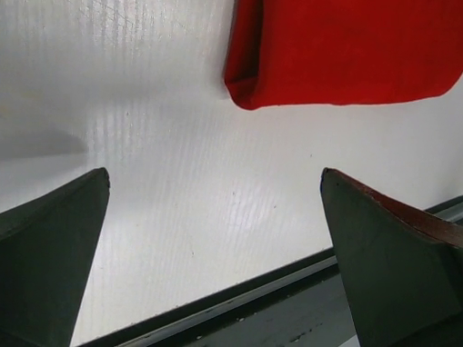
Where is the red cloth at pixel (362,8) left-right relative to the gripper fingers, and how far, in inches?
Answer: 3.5 in to the right, roughly.
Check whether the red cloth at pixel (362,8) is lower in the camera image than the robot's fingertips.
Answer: No.
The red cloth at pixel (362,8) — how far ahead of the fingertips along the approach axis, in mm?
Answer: 105 mm from the fingertips.
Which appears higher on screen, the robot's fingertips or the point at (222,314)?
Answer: In the photo, the robot's fingertips appear higher than the point at (222,314).
